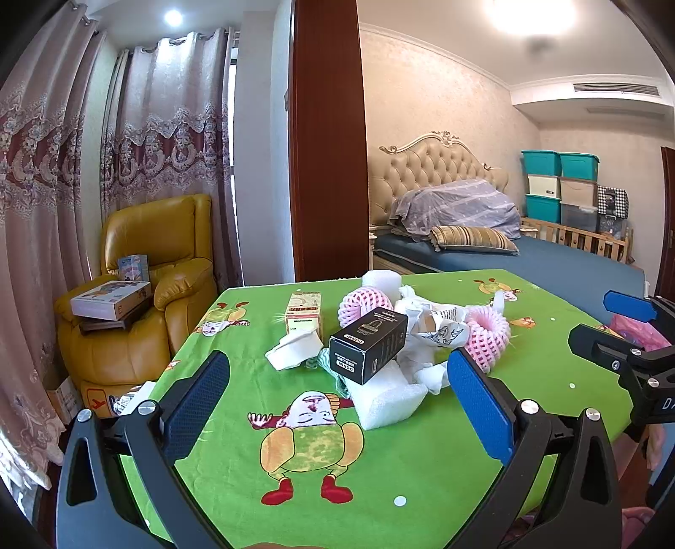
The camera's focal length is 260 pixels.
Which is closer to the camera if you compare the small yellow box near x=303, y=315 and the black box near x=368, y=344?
The black box, it seems.
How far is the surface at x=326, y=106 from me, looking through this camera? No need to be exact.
Roughly 75 cm from the viewpoint.
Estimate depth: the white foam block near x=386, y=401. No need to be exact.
It's 21 cm away.
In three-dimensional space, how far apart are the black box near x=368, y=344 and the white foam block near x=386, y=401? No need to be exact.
Around 5 cm, point to point.
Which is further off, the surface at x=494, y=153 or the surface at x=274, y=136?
It's the surface at x=494, y=153.
